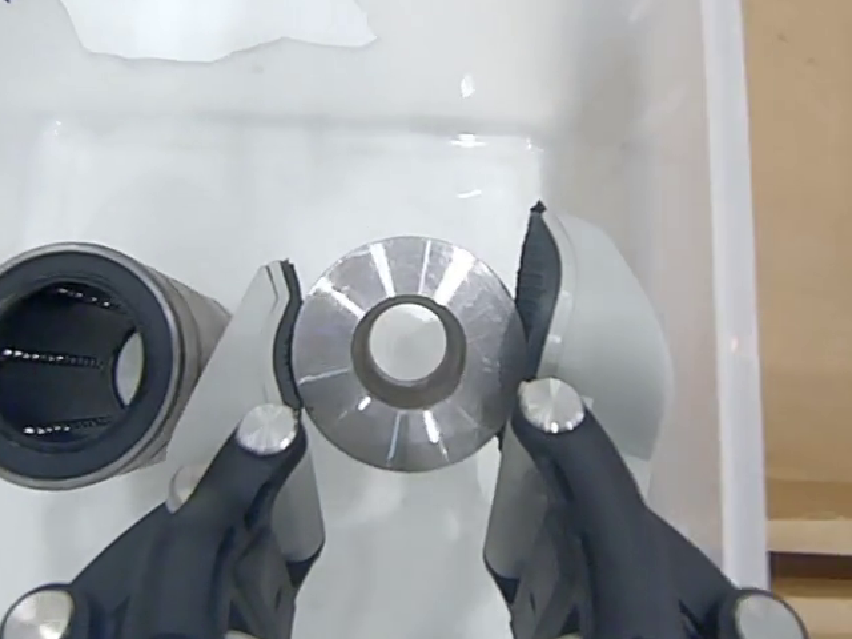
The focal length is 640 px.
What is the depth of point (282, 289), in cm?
11.4
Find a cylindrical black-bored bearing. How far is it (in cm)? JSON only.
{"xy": [60, 362], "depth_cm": 15.0}
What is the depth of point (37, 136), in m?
0.209
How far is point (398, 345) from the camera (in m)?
0.113
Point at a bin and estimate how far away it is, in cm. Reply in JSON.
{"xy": [694, 149], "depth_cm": 12.4}
